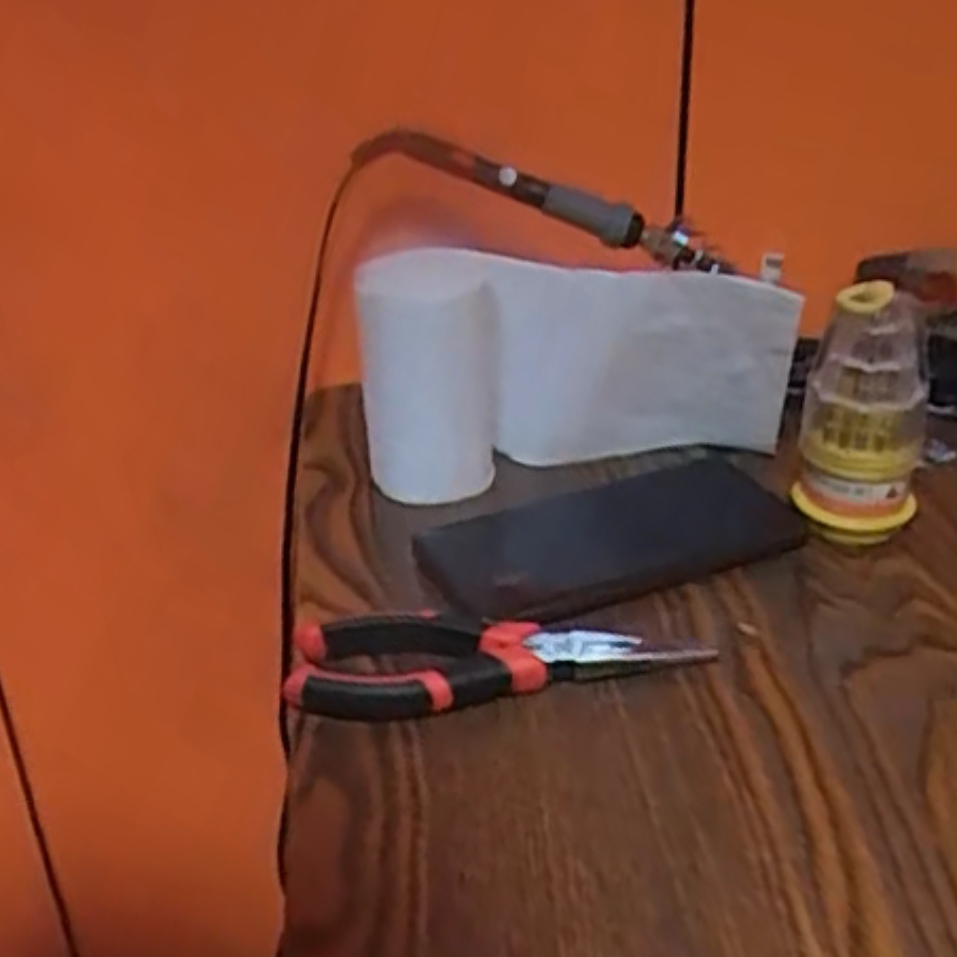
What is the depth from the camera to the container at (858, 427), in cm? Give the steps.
Opposite edges: (878, 280), (852, 542)
Actual span across the line of sight ≈ 11.1 cm
Span in pixels = √((878 - 852)² + (542 - 280)²) = 263 px
Focal length ≈ 1220 px
Depth = focal length · actual span / span in pixels = 1220 · 11.1 / 263 = 51.5 cm
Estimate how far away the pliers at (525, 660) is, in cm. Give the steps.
Opposite edges: (289, 674), (716, 655)
Actual span across the line of sight ≈ 16.1 cm
Span in pixels = √((716 - 289)² + (674 - 655)²) = 427 px
Depth = focal length · actual span / span in pixels = 1220 · 16.1 / 427 = 46.0 cm
